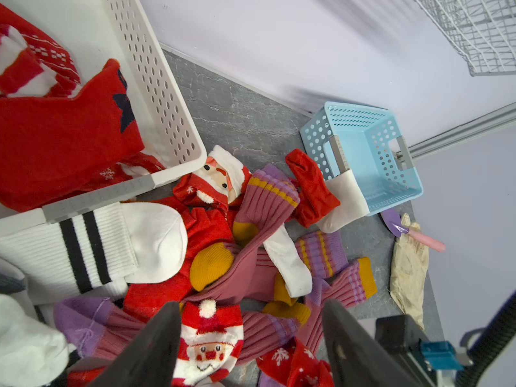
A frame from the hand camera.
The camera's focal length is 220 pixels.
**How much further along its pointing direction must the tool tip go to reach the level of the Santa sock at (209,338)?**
8.1cm

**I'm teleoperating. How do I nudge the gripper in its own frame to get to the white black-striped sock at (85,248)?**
left 15.9cm, down 5.5cm, forward 10.4cm

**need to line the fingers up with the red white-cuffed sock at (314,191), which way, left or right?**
right

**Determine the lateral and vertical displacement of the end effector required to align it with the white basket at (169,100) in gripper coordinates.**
left 9.1cm, up 6.1cm

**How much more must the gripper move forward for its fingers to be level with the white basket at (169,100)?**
21.1cm

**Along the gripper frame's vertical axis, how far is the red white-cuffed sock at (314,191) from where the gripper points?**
down 7.3cm

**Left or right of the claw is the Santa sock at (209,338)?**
left

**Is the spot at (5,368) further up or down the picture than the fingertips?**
down

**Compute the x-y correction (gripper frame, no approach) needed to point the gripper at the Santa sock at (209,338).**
left 4.1cm, down 15.2cm

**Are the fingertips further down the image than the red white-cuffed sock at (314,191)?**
yes

